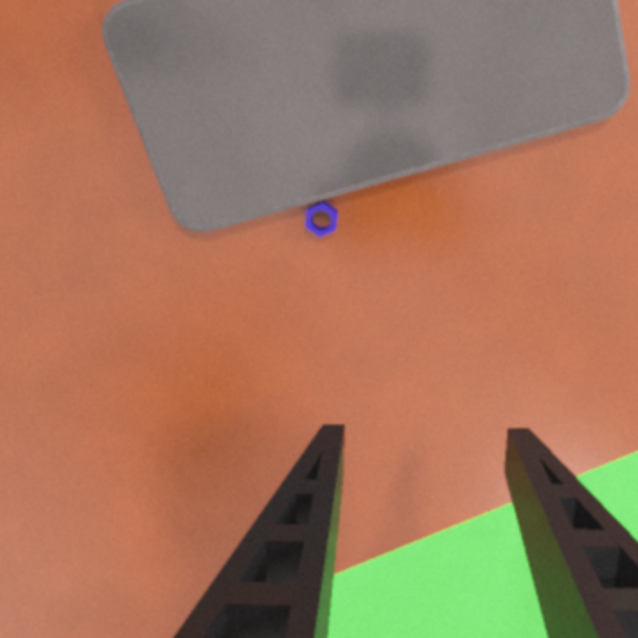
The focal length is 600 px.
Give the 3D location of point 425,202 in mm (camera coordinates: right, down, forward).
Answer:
(34, -38, 188)

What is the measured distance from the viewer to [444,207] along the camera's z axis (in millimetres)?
188

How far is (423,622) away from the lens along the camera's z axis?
4.449ft

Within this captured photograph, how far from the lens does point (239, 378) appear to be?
219mm

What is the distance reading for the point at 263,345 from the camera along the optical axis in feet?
0.70

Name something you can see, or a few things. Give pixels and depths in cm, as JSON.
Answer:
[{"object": "phone", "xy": [376, 51], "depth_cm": 16.5}, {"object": "nut", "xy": [320, 229], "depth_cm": 19.2}]

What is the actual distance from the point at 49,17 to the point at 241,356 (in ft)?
0.40

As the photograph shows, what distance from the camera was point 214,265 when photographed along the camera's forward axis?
0.668 feet

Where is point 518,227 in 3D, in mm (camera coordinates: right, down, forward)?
(65, -30, 188)

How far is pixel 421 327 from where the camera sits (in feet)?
0.67

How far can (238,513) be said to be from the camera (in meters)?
0.24

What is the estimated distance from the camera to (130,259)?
20.6 centimetres

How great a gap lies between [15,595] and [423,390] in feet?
0.59

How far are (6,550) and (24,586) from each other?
0.057ft
